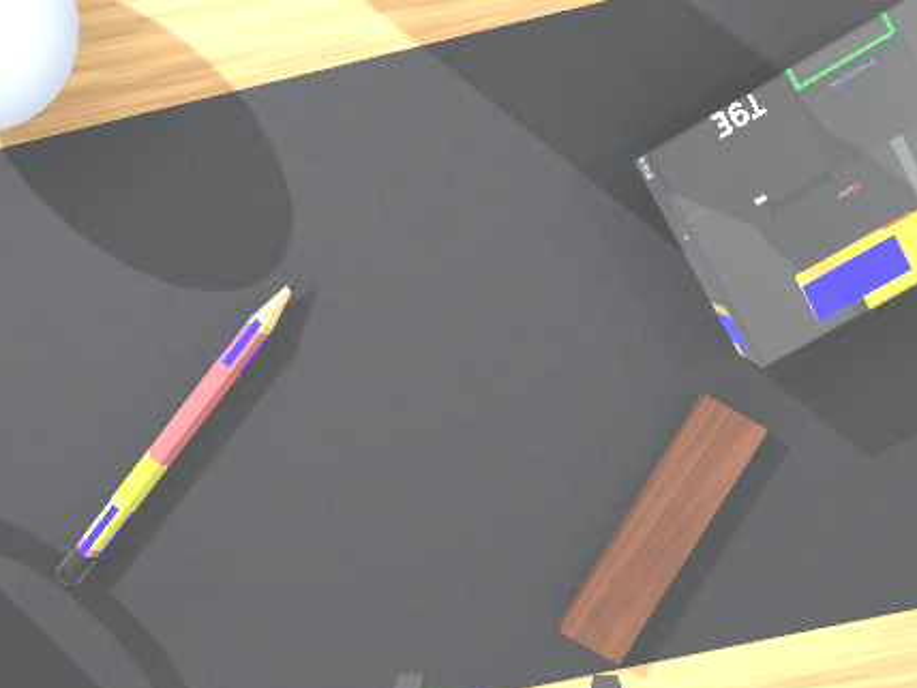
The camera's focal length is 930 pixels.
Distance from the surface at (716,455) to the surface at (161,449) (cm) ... 18.2
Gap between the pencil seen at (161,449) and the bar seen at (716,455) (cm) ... 13.2
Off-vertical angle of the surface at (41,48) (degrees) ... 14
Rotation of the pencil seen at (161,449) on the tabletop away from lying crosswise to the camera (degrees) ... 51
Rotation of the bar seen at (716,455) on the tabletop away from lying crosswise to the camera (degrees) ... 61
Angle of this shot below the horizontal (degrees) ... 82
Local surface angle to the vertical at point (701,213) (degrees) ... 90
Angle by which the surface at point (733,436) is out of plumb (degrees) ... 90
